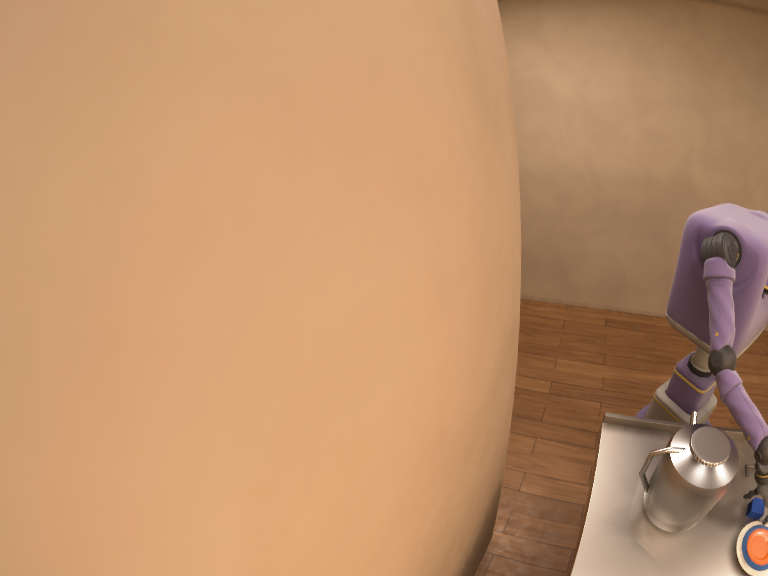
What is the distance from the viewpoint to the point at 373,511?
0.27m

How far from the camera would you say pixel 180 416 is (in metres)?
0.12

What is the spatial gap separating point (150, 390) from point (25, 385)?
49mm

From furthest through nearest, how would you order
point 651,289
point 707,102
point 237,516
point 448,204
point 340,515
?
point 651,289, point 707,102, point 448,204, point 340,515, point 237,516

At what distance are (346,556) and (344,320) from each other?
213 millimetres

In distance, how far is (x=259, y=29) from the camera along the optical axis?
0.411 ft

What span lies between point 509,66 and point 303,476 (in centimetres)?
296.7

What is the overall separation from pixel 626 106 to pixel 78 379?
3.00m

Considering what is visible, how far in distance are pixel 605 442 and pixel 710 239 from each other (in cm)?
67.4

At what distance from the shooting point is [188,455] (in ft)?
0.41

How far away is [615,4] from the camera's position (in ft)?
5.20

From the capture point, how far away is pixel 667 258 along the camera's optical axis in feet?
7.50

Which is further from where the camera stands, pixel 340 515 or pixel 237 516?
pixel 340 515

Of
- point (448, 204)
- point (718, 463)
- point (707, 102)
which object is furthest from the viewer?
point (707, 102)

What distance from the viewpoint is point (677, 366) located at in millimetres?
1090

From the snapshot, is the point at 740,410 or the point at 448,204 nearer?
the point at 448,204

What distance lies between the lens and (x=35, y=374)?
0.07 m

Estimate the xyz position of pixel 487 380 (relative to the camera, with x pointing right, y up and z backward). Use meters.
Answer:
(0.172, -0.154, -0.559)

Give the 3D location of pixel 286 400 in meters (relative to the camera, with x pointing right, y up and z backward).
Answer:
(-0.051, -0.059, -0.174)

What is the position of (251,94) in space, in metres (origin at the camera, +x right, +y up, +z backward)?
(-0.058, 0.084, -0.131)

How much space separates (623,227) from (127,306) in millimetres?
3117

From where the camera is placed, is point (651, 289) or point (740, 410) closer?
point (740, 410)

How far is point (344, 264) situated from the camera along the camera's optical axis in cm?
20.4
